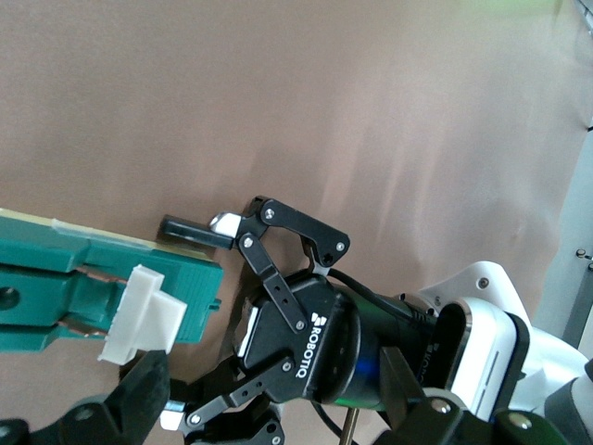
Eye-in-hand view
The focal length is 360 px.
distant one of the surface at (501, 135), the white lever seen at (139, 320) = the surface at (501, 135)
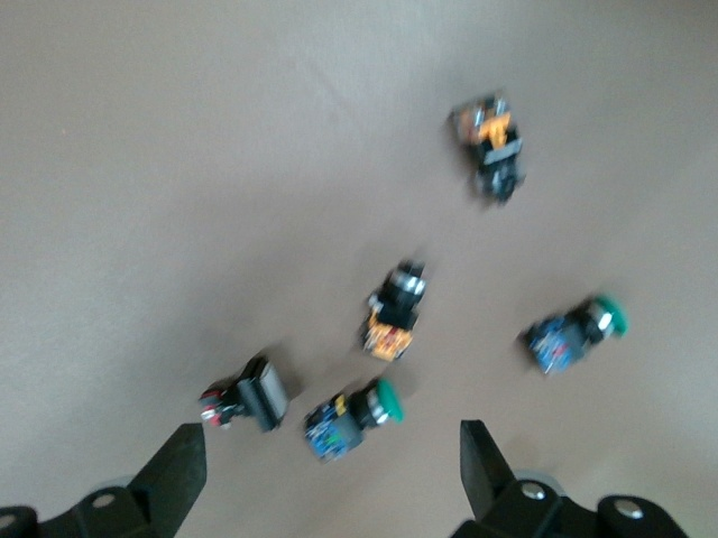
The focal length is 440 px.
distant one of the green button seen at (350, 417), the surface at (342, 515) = the surface at (342, 515)
